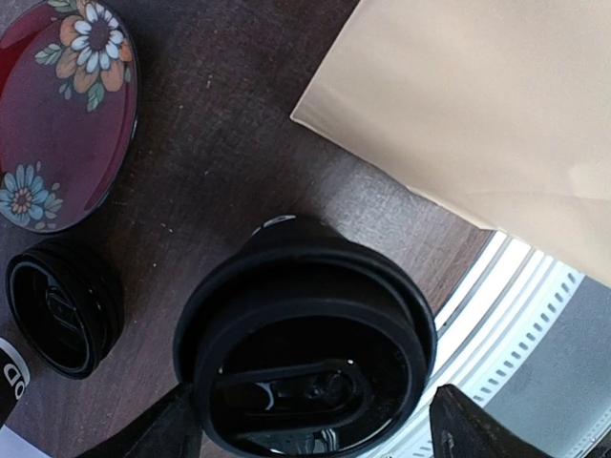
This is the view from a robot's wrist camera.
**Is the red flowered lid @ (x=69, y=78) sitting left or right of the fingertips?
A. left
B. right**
A

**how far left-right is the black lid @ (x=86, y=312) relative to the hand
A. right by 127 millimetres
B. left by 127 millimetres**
B

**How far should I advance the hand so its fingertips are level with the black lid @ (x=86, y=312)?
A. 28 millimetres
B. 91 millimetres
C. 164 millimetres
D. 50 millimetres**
D

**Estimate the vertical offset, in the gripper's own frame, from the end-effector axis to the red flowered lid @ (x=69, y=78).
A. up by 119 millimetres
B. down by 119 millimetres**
A

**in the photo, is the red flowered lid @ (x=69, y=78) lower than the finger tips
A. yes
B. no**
B

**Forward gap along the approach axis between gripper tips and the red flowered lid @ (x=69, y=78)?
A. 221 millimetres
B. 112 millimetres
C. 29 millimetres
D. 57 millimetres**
B

